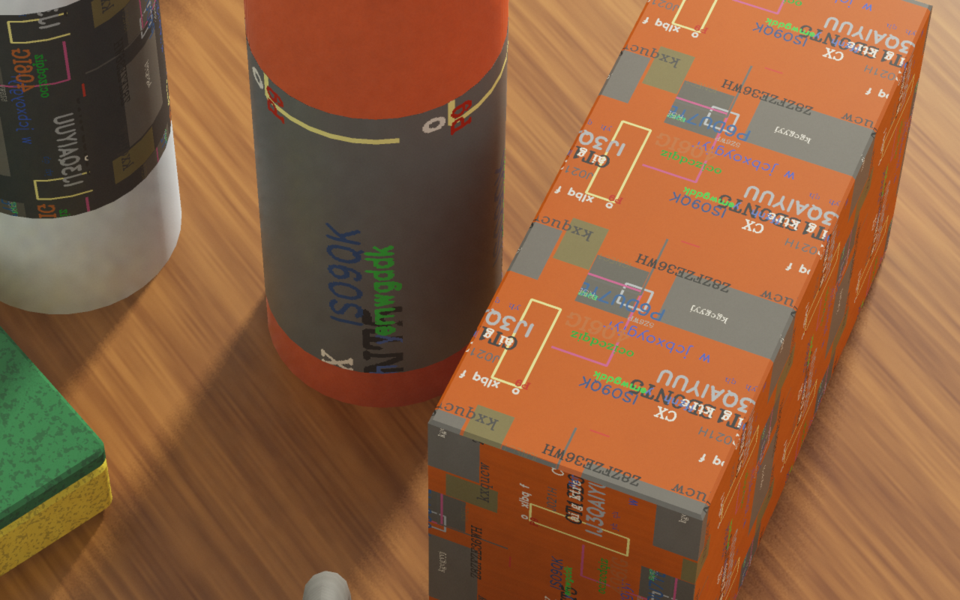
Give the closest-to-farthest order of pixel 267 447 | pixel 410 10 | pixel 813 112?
pixel 410 10
pixel 813 112
pixel 267 447

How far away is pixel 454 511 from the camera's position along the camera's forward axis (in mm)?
696

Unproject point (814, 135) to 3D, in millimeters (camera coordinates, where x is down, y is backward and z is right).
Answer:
(-38, -720, 76)

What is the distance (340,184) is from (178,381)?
0.099m

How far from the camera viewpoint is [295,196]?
73.2 centimetres

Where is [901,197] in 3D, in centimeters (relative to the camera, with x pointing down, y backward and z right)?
(-2.7, -83.1, 11.1)

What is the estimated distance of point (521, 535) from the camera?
692 mm

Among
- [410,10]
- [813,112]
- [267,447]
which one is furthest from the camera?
[267,447]

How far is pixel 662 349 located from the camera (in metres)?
0.684

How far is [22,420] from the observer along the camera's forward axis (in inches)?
29.76

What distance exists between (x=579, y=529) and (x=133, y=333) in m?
0.169

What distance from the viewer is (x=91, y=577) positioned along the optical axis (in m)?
0.760

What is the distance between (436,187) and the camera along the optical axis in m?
0.724

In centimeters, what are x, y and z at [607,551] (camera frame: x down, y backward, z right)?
(5.5, -68.3, 2.8)

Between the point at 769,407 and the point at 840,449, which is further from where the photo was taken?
the point at 840,449

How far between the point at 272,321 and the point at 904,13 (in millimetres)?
176

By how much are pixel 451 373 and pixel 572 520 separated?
0.379 ft

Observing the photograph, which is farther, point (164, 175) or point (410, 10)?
point (164, 175)

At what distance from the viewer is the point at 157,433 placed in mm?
785

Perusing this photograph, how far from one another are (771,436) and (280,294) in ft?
0.430

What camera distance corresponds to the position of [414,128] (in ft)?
2.308

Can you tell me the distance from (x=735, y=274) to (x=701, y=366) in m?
0.026
